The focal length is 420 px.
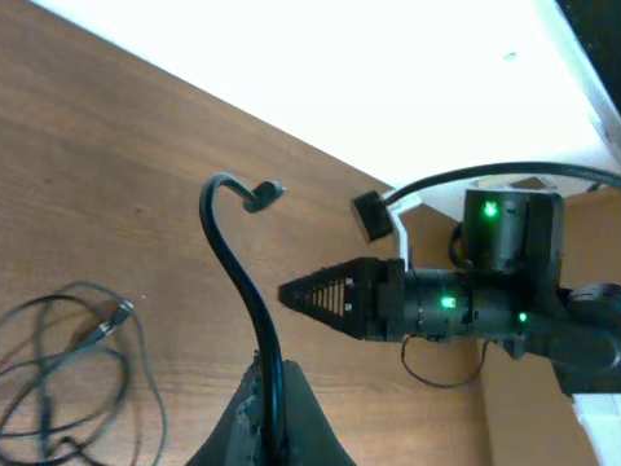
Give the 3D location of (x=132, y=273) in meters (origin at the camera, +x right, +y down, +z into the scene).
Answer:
(-0.202, 0.046, 0.464)

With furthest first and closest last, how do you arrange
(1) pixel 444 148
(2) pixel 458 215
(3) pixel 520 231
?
(2) pixel 458 215 → (1) pixel 444 148 → (3) pixel 520 231

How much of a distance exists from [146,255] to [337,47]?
354 mm

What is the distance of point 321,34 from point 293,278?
34.4 cm

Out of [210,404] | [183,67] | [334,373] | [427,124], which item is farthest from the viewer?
[427,124]

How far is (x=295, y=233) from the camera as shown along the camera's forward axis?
26.66 inches

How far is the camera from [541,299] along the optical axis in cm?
31.1

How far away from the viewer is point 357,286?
0.347m

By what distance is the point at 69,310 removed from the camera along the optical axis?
0.407 m

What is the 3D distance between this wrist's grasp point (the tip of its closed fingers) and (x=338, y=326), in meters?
0.263

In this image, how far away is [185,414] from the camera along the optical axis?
0.471 meters

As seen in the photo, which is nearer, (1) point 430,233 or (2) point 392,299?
(2) point 392,299

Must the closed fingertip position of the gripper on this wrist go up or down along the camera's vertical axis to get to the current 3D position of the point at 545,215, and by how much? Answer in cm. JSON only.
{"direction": "up", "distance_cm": 4.7}

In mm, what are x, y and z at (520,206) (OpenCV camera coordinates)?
(156, -20, 322)

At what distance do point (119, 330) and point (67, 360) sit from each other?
0.058 m

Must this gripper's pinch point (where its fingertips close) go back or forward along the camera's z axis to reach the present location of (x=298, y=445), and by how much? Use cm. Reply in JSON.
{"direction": "back", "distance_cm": 3.5}

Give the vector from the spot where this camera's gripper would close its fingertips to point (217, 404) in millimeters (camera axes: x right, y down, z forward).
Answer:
(-106, 175, 409)

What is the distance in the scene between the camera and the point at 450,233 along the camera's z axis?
3.583 ft

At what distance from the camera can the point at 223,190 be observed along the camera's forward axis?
58.7 centimetres

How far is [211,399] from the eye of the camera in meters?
0.499

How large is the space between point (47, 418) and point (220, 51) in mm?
460

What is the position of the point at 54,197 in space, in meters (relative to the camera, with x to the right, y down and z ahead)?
(-0.267, -0.037, 0.421)

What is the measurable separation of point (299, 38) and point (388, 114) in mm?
218

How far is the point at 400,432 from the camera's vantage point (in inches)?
29.59

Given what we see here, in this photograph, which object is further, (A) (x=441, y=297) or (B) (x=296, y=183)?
(B) (x=296, y=183)

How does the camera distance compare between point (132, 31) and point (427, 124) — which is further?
point (427, 124)

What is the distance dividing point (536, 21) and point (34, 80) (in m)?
0.586
